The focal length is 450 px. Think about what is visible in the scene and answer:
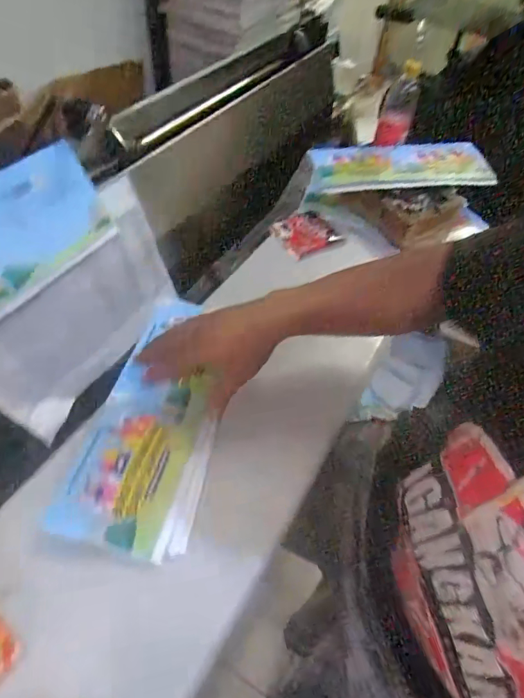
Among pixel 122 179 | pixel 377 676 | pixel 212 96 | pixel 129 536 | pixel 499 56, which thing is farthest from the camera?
pixel 499 56

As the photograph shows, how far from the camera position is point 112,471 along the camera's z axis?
461 mm

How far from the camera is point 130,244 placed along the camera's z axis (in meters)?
0.630

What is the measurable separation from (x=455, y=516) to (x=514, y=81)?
2.702ft

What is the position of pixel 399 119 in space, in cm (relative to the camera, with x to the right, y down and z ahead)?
(24.0, -40.3, 79.2)

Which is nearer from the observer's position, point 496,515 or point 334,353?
point 496,515

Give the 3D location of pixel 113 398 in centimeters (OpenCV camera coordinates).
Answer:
(-16.7, 5.5, 50.8)

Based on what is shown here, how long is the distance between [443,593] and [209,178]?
2.212 ft

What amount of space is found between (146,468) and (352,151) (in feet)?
2.006

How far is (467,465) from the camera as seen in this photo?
1.048 feet

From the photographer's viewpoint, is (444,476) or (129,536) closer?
(444,476)

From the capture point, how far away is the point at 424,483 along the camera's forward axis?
38.0 cm

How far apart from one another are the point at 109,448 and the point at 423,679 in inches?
15.87

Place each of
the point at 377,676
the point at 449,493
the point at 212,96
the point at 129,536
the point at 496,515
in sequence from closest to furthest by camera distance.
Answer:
the point at 496,515 → the point at 449,493 → the point at 129,536 → the point at 377,676 → the point at 212,96

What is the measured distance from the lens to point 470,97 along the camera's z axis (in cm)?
80.8

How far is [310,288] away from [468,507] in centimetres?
27.9

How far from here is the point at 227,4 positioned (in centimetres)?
105.9

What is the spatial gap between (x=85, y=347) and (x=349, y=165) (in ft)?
1.664

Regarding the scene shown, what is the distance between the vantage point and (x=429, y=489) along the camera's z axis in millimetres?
372

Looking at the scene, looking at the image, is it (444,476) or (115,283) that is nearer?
(444,476)

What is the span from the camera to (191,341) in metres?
0.523

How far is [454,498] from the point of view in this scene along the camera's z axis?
34.0 cm

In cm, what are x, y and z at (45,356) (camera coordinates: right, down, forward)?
(-26.5, 0.9, 55.3)
